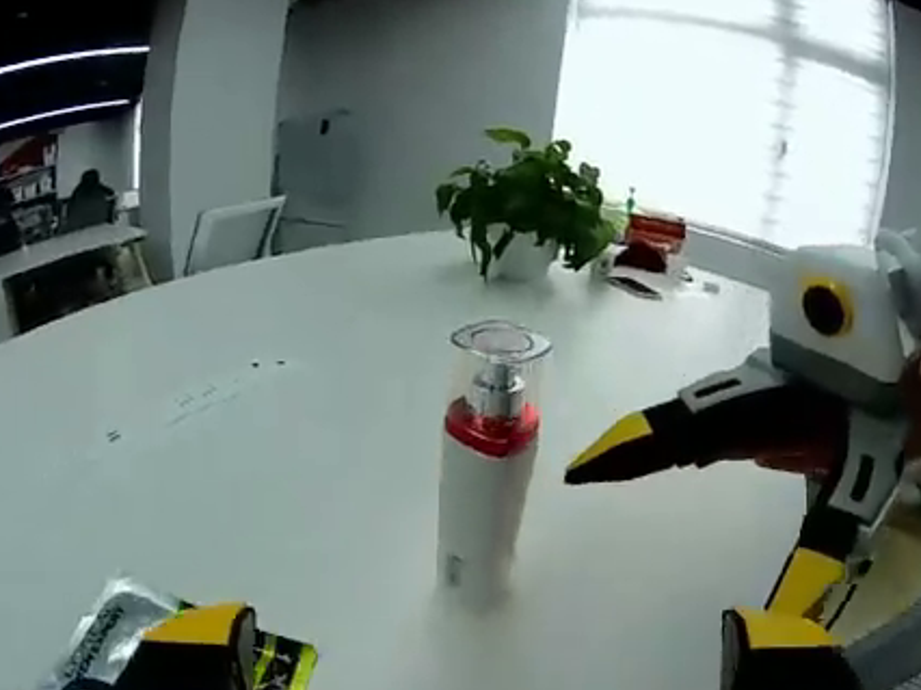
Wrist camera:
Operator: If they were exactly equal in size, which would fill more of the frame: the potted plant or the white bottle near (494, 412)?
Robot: The white bottle
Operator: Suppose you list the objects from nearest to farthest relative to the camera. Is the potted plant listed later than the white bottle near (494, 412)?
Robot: Yes
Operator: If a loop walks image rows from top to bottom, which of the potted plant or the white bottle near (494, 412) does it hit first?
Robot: The potted plant
